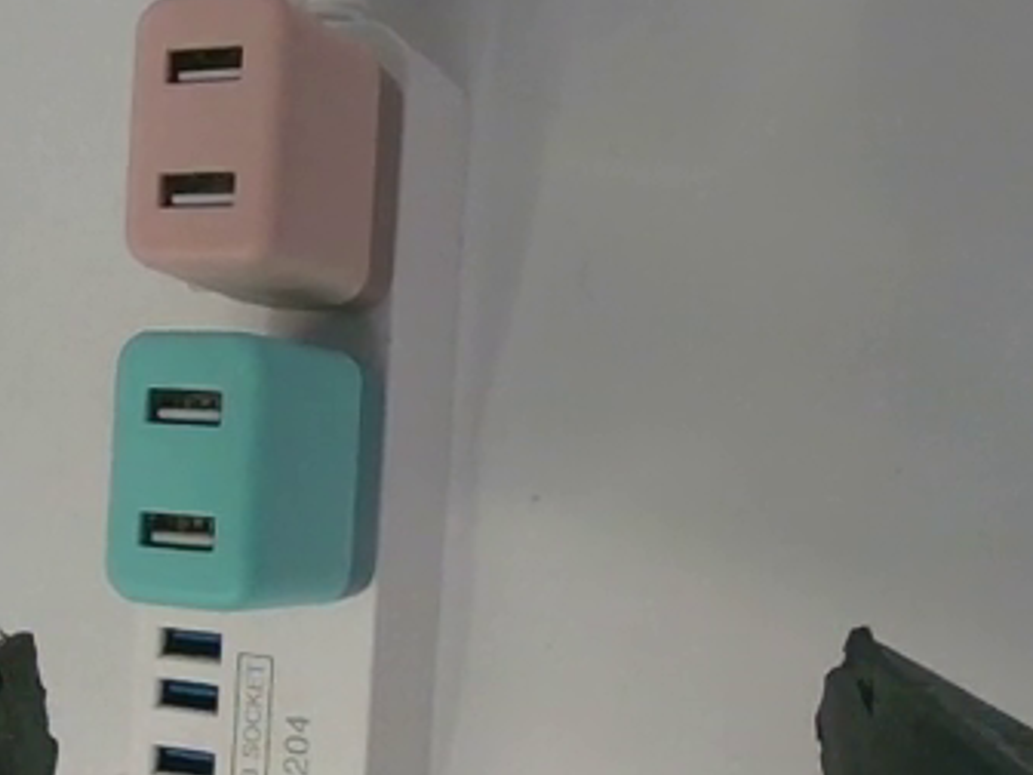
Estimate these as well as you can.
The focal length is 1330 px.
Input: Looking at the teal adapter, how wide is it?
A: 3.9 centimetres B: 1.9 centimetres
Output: A
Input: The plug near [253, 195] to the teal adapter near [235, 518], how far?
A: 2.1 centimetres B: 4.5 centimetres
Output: B
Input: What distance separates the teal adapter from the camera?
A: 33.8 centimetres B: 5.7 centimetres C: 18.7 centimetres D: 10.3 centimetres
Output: C
